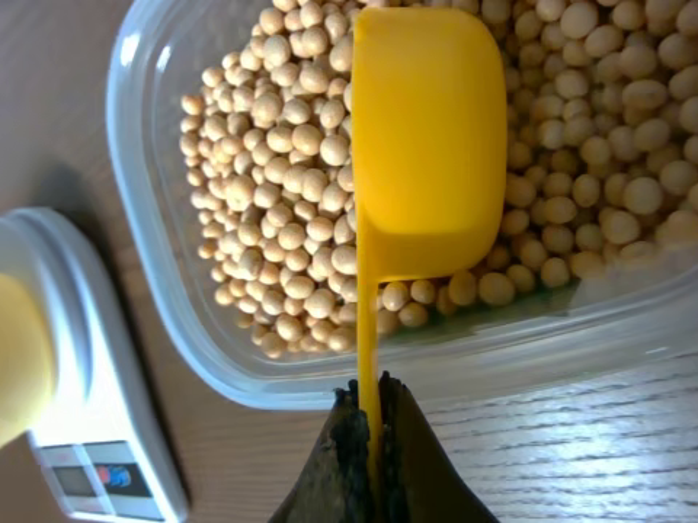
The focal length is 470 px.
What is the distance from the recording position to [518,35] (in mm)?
100

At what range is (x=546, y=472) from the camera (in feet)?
0.523

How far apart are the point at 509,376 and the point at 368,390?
0.027 m

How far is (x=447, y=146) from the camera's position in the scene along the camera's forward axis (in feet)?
0.304

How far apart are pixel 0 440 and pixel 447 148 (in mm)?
297

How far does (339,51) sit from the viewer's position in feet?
0.391

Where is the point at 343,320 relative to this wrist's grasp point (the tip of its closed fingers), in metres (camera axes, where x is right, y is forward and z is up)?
(-0.004, 0.028, 0.019)

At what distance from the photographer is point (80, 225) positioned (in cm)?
31.4

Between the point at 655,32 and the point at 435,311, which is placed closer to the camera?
the point at 655,32

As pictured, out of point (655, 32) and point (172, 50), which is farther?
point (172, 50)

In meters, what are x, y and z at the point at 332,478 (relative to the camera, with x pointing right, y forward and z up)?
(-0.002, 0.068, -0.031)

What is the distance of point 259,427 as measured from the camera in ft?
0.793

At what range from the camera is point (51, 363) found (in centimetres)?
27.7

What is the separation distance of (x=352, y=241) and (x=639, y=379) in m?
0.096

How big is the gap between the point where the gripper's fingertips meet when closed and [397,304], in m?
0.030

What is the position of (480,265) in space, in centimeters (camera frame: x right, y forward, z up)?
(3.0, 10.7, -0.1)

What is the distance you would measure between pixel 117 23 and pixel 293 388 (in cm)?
23.8

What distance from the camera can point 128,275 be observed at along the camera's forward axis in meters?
0.289

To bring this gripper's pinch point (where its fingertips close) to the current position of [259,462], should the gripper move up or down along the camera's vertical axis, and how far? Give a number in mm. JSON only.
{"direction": "down", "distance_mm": 70}

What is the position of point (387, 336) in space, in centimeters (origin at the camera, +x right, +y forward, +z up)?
(0.9, 11.3, -1.8)

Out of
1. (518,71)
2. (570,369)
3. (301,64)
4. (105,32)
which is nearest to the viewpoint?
(570,369)

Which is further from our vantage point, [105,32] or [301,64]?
[105,32]

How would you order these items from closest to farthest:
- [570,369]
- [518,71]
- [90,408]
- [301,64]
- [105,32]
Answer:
[570,369] → [518,71] → [301,64] → [105,32] → [90,408]

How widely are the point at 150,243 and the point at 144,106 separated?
0.041 m

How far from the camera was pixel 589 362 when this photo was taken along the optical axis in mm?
79

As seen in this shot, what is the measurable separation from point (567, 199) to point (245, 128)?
3.62 inches

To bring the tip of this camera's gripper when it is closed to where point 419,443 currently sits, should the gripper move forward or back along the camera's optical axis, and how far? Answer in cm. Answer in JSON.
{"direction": "back", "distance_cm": 2.5}
